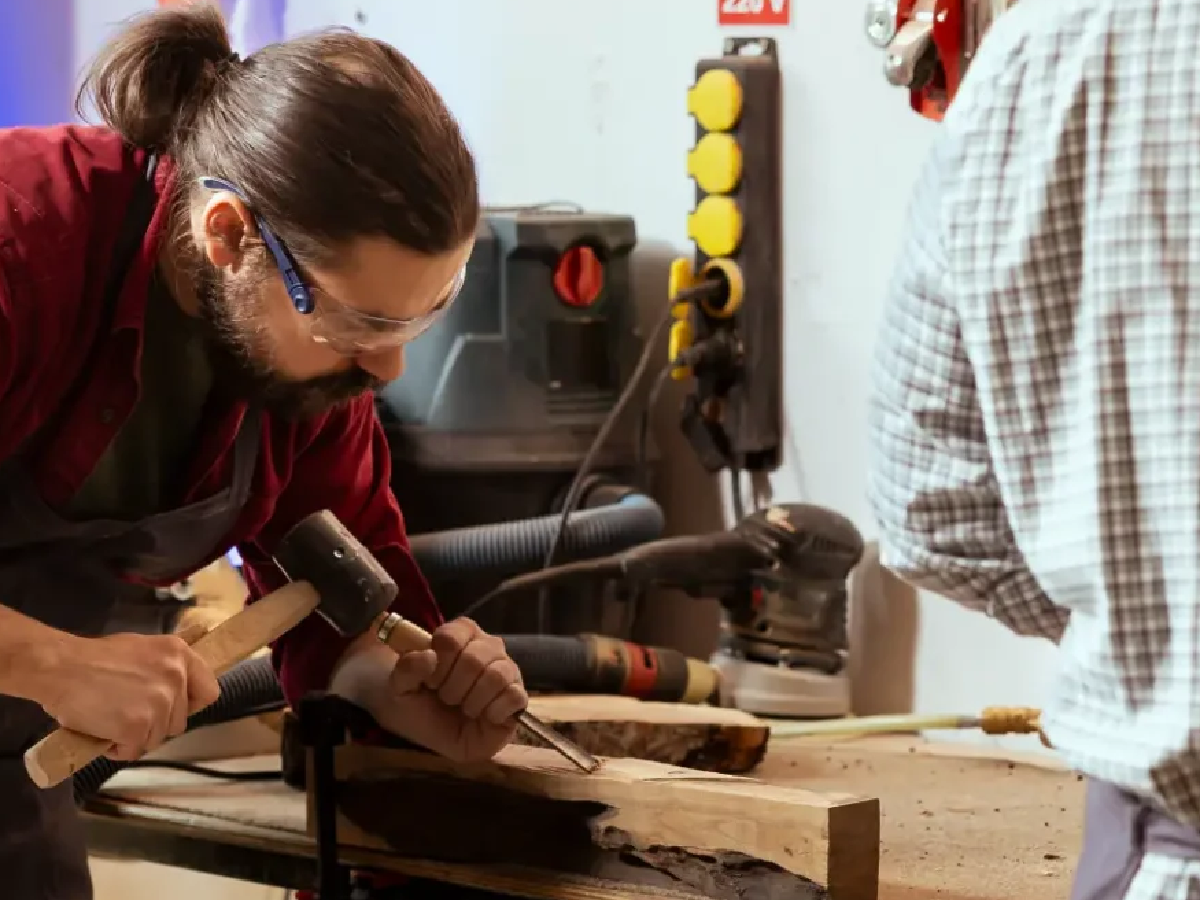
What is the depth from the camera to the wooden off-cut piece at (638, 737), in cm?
285.2
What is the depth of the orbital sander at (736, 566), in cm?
337.9
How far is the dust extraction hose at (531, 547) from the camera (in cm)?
335.7
